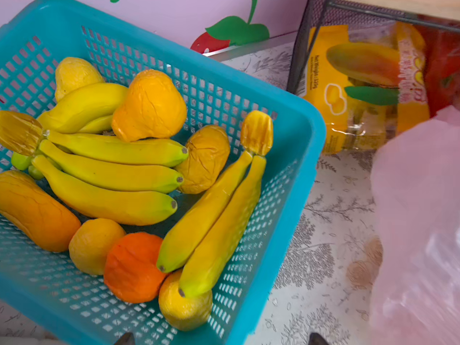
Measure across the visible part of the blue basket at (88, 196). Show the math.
True span ≈ 26.6 cm
Edge pixels: (27, 316), (169, 41)
Apparent span = √((169 − 27)² + (316 − 41)²) = 309 px
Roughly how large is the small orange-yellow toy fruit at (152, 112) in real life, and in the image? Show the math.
True span ≈ 7.3 cm
Edge pixels: (136, 140), (171, 80)
Apparent span = √((171 − 136)² + (140 − 80)²) = 69 px
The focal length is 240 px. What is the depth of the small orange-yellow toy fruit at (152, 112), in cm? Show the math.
Depth = focal length × true span ÷ apparent span = 240 × 7.3 ÷ 69 = 25.4 cm
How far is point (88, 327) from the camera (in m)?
0.180
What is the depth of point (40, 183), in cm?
29.8
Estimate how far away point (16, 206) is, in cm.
26.2
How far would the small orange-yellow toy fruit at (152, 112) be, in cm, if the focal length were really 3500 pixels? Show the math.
Depth = focal length × true span ÷ apparent span = 3500 × 7.3 ÷ 69 = 370.3 cm
